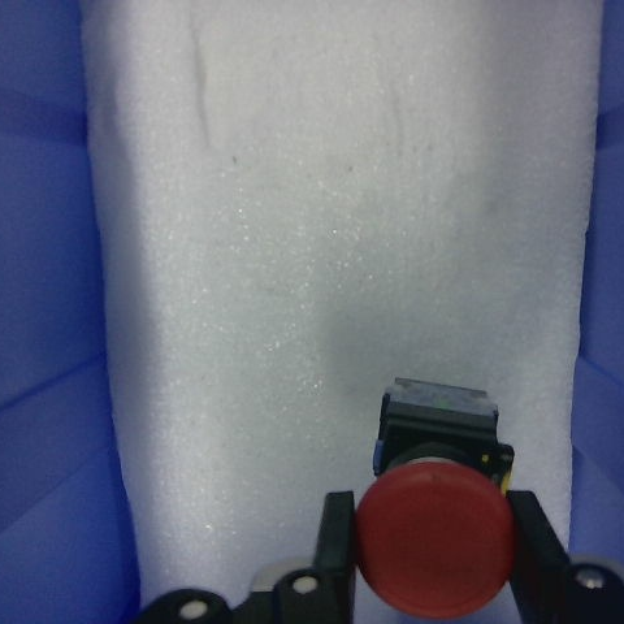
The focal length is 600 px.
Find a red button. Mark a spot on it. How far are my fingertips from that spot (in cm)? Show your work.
Where the fingertips would meet: pixel (428, 530), depth ≈ 16.0 cm
Red button: pixel (434, 523), depth ≈ 13.4 cm
Forward = object depth − fingertip depth = 13.4 − 16.0 = -2.6 cm
Right of the fingertips ≈ -0.1 cm
Down from the fingertips ≈ -1.1 cm
Straight-line distance = √(forward² + right² + down²) = √((-2.6)² + (-0.1)² + (-1.1)²) = 2.8 cm
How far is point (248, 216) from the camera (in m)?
0.206
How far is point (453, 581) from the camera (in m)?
0.135
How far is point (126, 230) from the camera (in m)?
0.205
